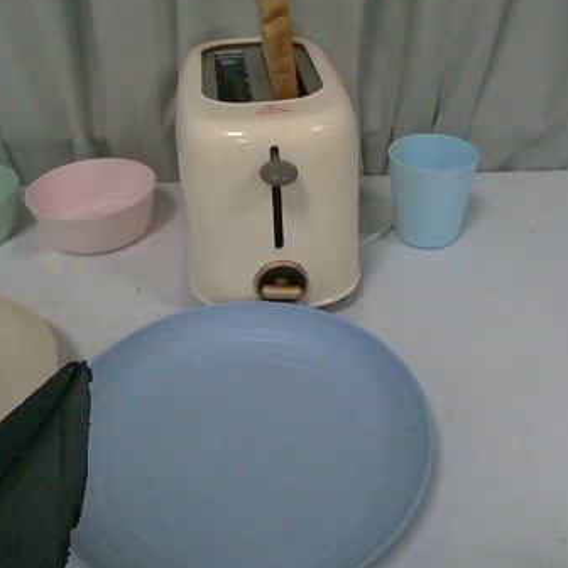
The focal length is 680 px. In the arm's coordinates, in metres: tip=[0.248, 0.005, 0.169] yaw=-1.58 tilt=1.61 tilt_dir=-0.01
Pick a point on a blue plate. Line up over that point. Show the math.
Blue plate: at (261, 443)
Where the gripper would land: below the image
Offset right in the image ≈ -0.030 m
Offset up in the image ≈ 0.223 m
Image right, in the arm's axes = (cos(yaw), sin(yaw)) = (cos(-1.58), sin(-1.58)) = (-0.009, -1.000)
Image up, in the arm's axes = (-sin(yaw), cos(yaw)) = (1.000, -0.009)
Move = offset right × image right + offset up × image up = -0.030 × (-0.009, -1.000) + 0.223 × (1.000, -0.009) = (0.223, 0.028) m
New position = tip + move = (0.248, 0.005) + (0.223, 0.028) = (0.471, 0.033) m
Distance to move = √(0.223² + 0.028²) = 0.225 m
Already lined up (within 0.02 m)? 0.225 ≥ 0.02, so no
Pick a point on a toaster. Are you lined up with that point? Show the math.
Toaster: at (269, 164)
Where the gripper would land: below the image
Offset right in the image ≈ -0.021 m
Offset up in the image ≈ 0.325 m
Image right, in the arm's axes = (cos(yaw), sin(yaw)) = (cos(-1.58), sin(-1.58)) = (-0.009, -1.000)
Image up, in the arm's axes = (-sin(yaw), cos(yaw)) = (1.000, -0.009)
Move = offset right × image right + offset up × image up = -0.021 × (-0.009, -1.000) + 0.325 × (1.000, -0.009) = (0.325, 0.018) m
New position = tip + move = (0.248, 0.005) + (0.325, 0.018) = (0.573, 0.023) m
Distance to move = √(0.325² + 0.018²) = 0.325 m
Lined up (within 0.02 m)? 0.325 ≥ 0.02, so no
